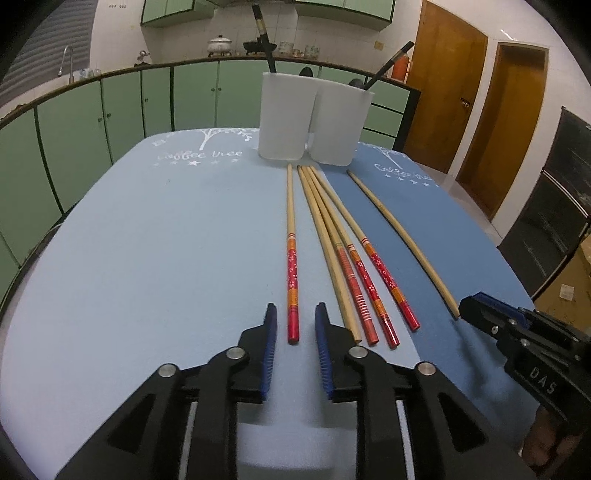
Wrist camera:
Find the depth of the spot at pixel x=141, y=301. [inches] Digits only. 4.8
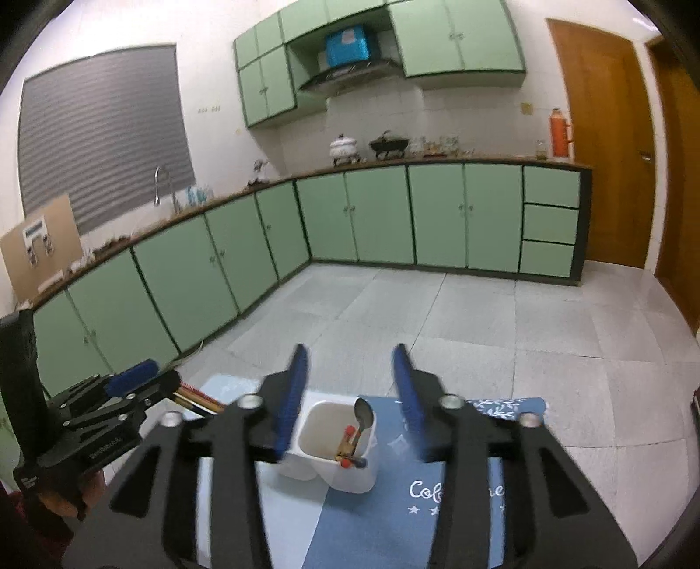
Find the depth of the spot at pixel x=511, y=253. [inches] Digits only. 58.3
